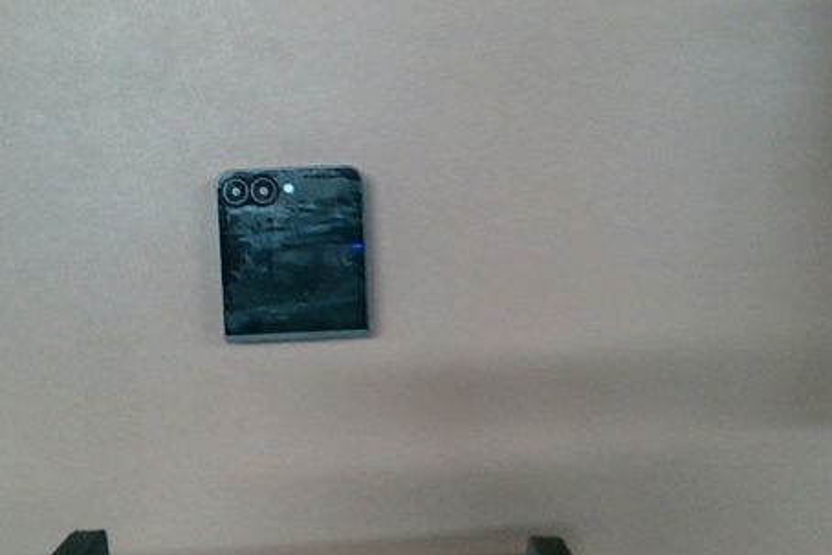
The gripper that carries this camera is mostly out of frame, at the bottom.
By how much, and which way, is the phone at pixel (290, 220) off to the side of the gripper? left by 2.7 cm
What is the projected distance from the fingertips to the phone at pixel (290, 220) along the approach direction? 19.7 cm
